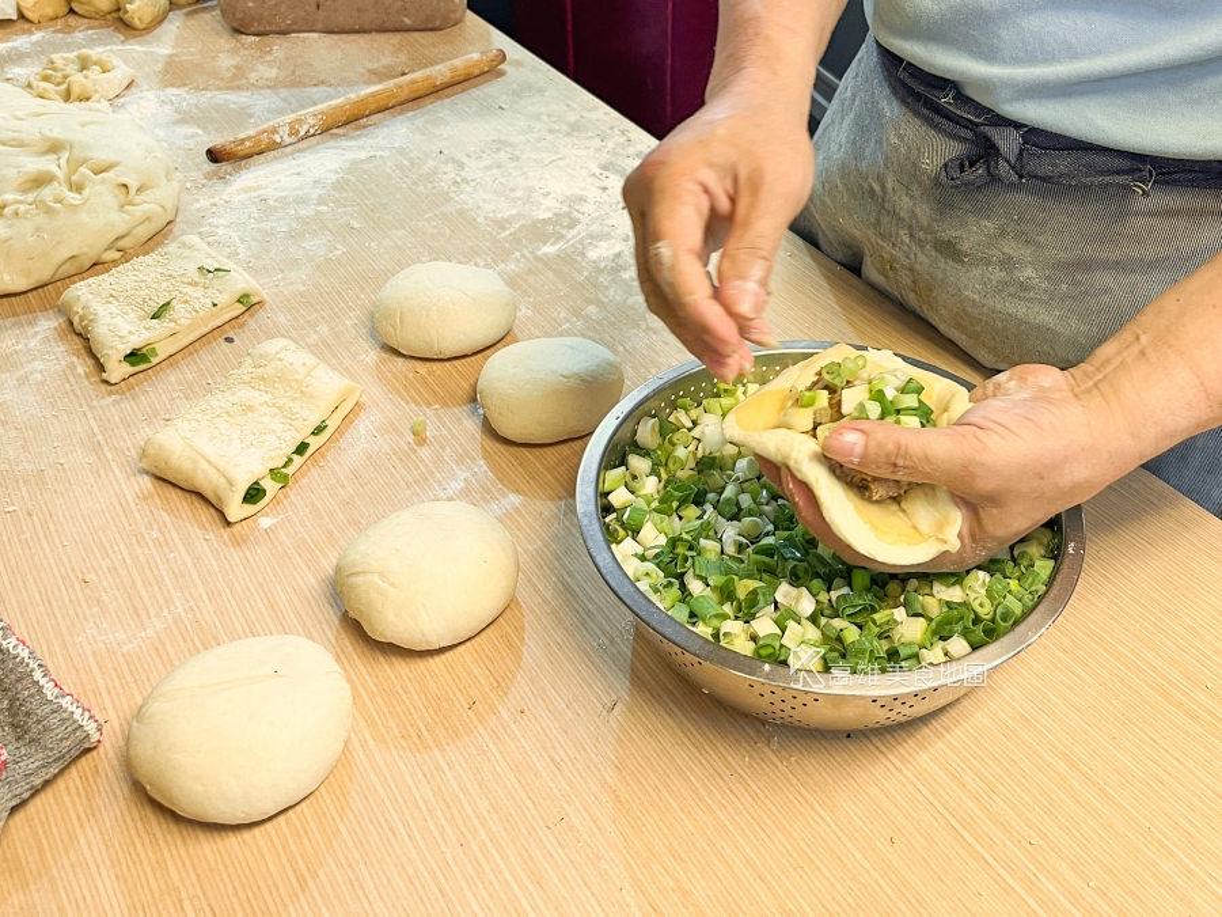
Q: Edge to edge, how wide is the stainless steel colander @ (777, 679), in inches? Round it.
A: Around 8 in, I'd say.
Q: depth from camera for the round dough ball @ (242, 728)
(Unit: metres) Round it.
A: Looks like 0.69 m.
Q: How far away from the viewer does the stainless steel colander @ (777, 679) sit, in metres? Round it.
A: I'd say 0.66 m.
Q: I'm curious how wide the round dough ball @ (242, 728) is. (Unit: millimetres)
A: Maybe 112 mm.
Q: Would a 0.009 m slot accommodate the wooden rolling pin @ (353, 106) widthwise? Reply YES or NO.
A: NO
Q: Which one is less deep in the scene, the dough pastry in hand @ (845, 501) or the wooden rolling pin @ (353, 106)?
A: Should be the dough pastry in hand.
